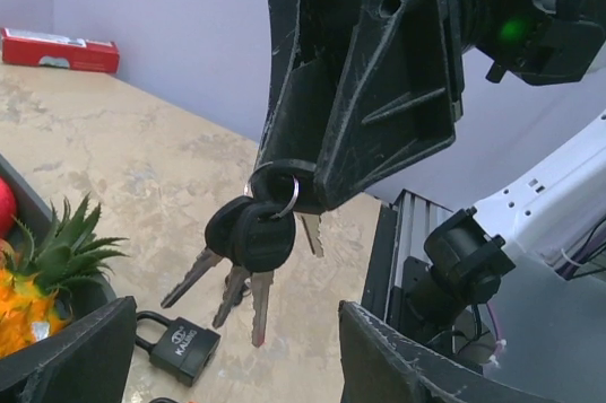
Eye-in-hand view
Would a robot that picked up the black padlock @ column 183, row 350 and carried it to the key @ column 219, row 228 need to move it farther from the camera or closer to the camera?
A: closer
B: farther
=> A: closer
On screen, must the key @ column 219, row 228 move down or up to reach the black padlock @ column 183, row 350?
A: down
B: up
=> A: down
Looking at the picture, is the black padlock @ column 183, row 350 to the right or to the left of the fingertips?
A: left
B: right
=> A: left
